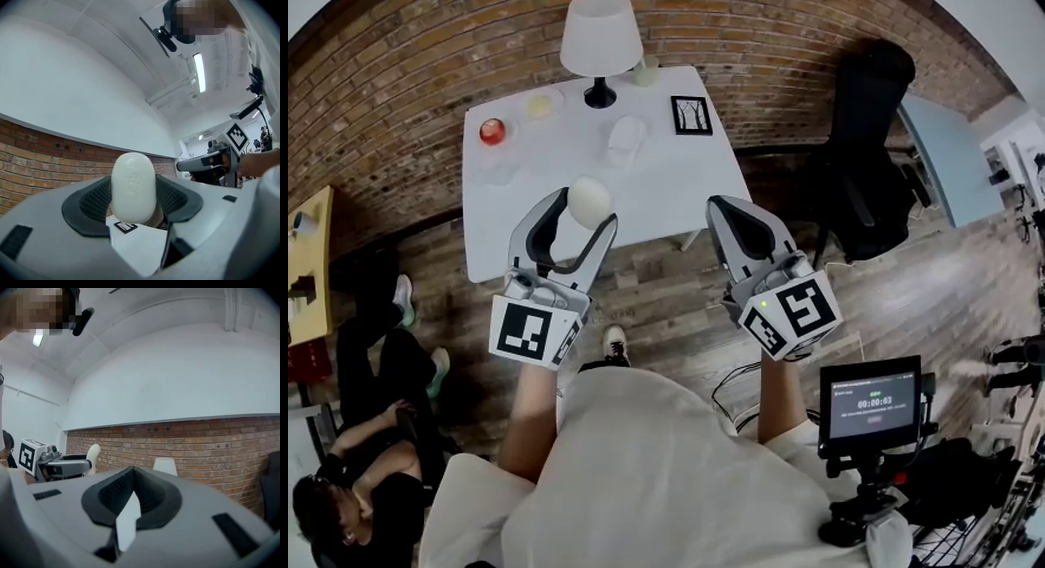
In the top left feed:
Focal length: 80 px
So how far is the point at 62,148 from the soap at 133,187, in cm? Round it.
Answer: About 69 centimetres.
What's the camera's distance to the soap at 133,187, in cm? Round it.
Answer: The camera is 9 centimetres from the soap at 133,187.
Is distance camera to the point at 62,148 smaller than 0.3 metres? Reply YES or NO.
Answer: NO
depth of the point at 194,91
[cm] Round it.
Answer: Roughly 194 centimetres from the viewpoint.
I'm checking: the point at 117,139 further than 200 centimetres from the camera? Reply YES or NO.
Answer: NO
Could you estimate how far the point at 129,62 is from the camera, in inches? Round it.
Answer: Maybe 50 inches.
